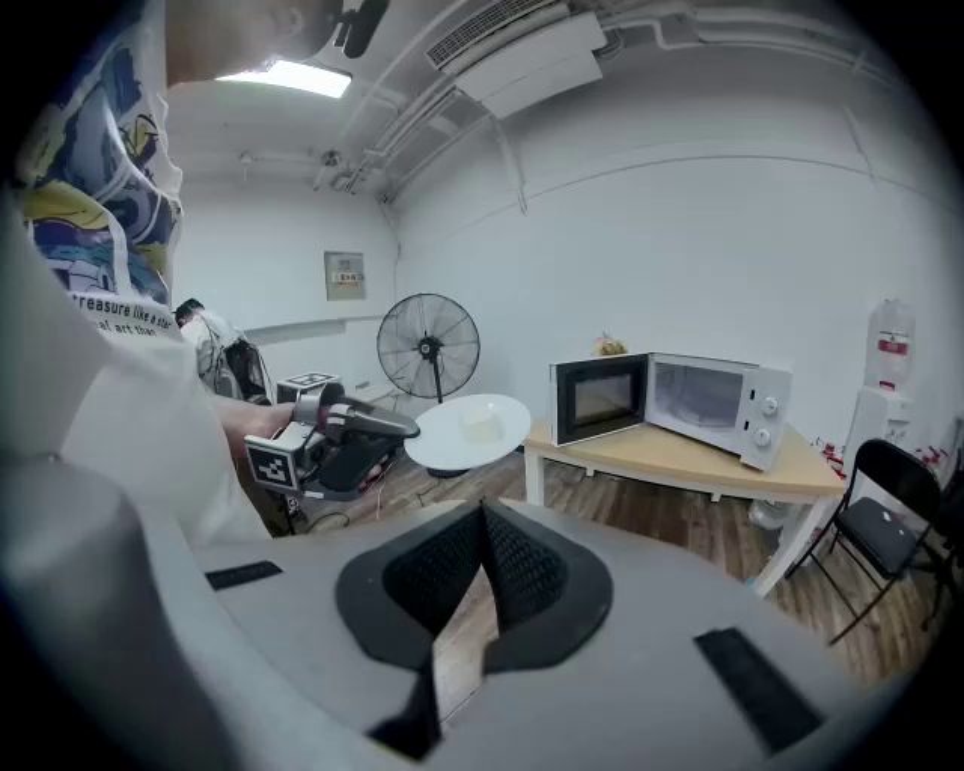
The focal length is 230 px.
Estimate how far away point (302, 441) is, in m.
0.18
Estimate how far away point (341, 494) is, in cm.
20.4
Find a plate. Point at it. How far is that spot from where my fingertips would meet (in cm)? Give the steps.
Where the fingertips would meet: at (468, 490), depth ≈ 10.7 cm
Plate: at (470, 428), depth ≈ 24.4 cm
Forward = object depth − fingertip depth = 24.4 − 10.7 = 13.7 cm
Right of the fingertips ≈ -0.6 cm
Down from the fingertips ≈ -0.4 cm
Distance = √(forward² + right² + down²) = √(13.7² + (-0.6)² + (-0.4)²) = 13.7 cm
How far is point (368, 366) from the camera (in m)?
2.47
